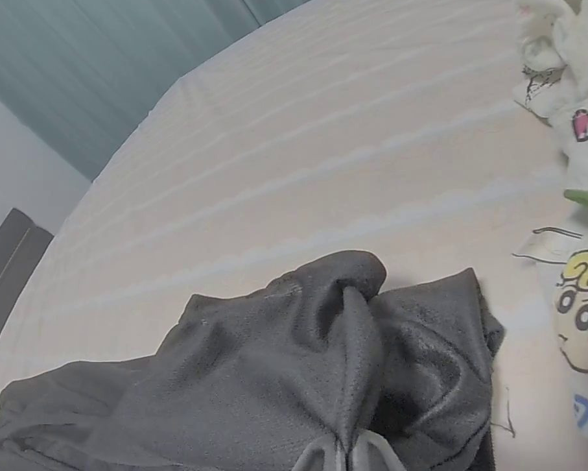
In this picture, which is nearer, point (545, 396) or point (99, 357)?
point (545, 396)

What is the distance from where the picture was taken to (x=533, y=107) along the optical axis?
0.589 ft

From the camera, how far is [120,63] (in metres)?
1.613

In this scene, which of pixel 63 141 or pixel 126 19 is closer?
pixel 126 19

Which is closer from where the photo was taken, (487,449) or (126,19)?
(487,449)

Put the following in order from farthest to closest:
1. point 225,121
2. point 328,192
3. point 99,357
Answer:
point 225,121, point 99,357, point 328,192

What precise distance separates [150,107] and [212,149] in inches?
65.43

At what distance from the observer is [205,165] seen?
1.396 feet

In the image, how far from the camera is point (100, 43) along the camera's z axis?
1531mm

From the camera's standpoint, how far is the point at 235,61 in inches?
32.68

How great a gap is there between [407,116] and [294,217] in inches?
4.84

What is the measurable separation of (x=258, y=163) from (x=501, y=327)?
275mm

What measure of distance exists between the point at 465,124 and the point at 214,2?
151.9cm

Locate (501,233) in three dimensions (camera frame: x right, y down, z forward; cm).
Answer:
(10.4, -0.3, 15.0)

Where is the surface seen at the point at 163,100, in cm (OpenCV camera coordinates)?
(-47.2, -48.2, 114.3)

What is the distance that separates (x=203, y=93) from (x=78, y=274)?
0.495 metres

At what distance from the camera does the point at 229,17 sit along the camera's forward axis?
1352mm

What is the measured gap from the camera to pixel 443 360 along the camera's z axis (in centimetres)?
11.1

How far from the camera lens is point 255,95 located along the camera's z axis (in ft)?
1.655

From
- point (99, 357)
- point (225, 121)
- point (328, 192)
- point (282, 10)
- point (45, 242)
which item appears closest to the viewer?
point (328, 192)

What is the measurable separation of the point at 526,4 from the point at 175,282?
327mm

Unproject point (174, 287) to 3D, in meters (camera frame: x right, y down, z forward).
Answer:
(-0.107, 0.045, 0.290)

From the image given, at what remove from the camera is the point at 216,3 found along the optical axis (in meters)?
1.313
